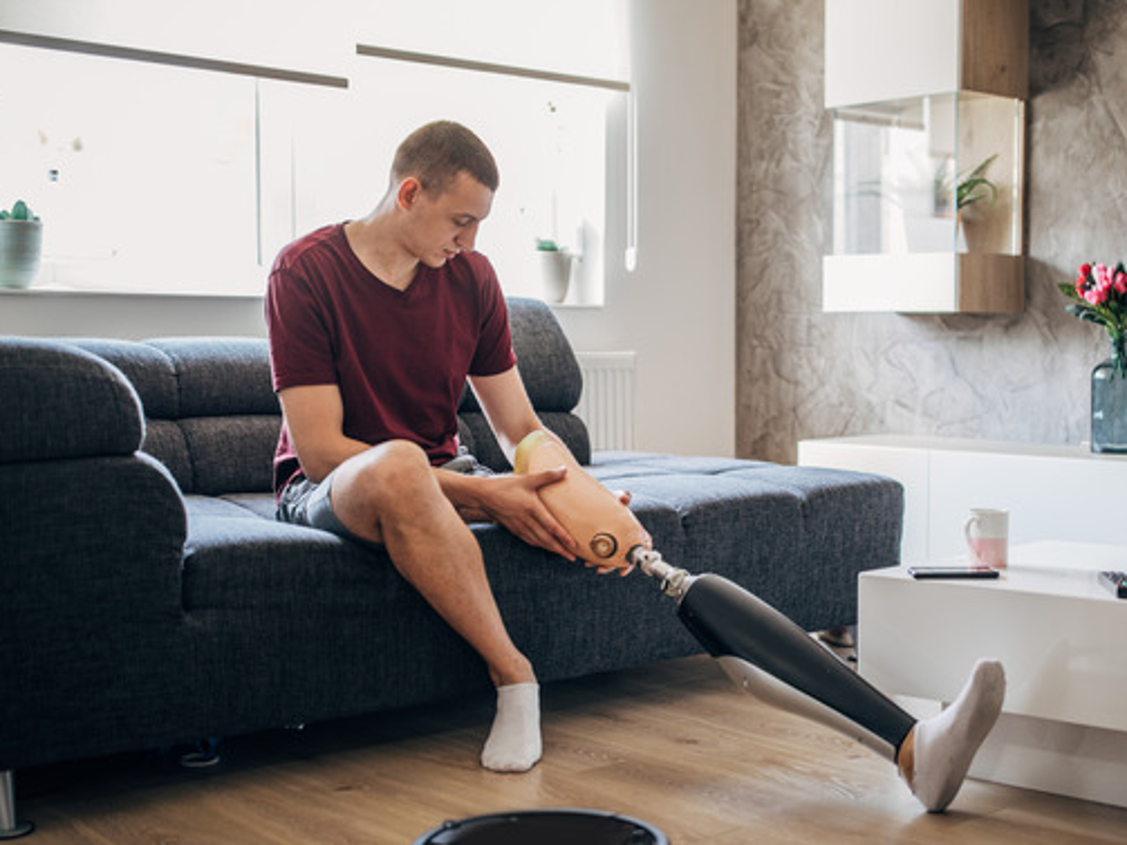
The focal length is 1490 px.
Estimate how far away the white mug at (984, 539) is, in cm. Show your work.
Opposite edges: (986, 508), (986, 568)
Real span ≈ 10.3 cm
Apparent span = 568 − 508 = 60 px
Distance from the camera = focal length × real span / apparent span = 1490 × 10.3 / 60 = 255.8 cm
